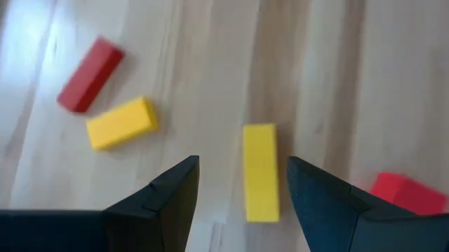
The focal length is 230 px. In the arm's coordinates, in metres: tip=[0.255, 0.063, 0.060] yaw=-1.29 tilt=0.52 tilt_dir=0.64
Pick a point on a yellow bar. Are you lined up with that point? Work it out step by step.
Yellow bar: pixel (260, 171)
Going straight down, the gripper lands at: (256, 164)
Error right in the image ~ 0.003 m
Error up in the image ~ -0.005 m
Image right, in the arm's axes = (cos(yaw), sin(yaw)) = (cos(-1.29), sin(-1.29)) = (0.277, -0.961)
Image up, in the arm's axes = (-sin(yaw), cos(yaw)) = (0.961, 0.277)
Move = error right * image right + error up * image up = 0.003 * (0.277, -0.961) + (-0.005) * (0.961, 0.277) = (-0.004, -0.004) m
Goal = tip + move = (0.255, 0.063) + (-0.004, -0.004) = (0.251, 0.059) m
Distance to move = sqrt((-0.004)**2 + (-0.004)**2) = 0.006 m
Lined up (within 0.02 m)? 0.006 < 0.02, so yes
